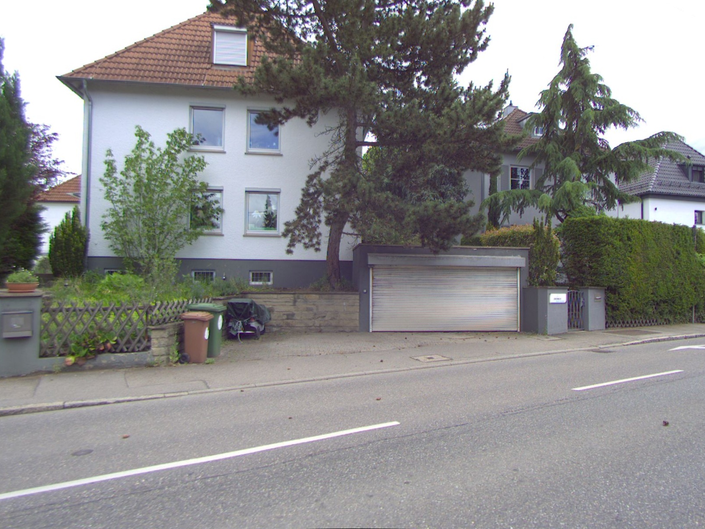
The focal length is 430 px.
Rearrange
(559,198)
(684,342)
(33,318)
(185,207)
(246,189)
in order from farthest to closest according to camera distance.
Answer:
(559,198) > (246,189) > (185,207) > (684,342) > (33,318)

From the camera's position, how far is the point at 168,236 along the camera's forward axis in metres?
14.5

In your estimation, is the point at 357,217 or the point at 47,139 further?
the point at 47,139

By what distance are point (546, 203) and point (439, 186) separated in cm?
527

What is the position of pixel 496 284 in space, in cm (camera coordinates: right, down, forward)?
(459, 62, 1369)

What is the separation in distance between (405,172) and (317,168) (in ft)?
10.5

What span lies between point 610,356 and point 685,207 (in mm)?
27579

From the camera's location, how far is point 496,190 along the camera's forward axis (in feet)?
61.6

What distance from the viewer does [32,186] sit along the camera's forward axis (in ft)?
41.7

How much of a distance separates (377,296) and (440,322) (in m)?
2.15

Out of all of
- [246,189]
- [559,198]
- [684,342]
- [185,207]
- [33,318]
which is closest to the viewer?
[33,318]

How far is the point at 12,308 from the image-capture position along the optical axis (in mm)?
6847

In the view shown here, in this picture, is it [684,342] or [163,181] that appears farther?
[163,181]

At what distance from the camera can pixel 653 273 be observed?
15153 millimetres

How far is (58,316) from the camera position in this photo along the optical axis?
726 cm

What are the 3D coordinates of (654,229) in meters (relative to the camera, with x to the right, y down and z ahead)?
(10.95, -1.24, 15.51)

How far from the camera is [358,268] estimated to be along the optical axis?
1329cm

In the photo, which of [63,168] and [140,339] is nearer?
[140,339]

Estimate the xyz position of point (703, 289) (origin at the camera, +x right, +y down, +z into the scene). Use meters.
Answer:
(13.84, 0.96, 16.85)

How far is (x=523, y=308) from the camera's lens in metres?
13.6

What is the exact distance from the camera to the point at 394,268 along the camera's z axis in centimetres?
1336

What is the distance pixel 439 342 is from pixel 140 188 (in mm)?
10789

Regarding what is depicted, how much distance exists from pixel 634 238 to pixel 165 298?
14914 mm
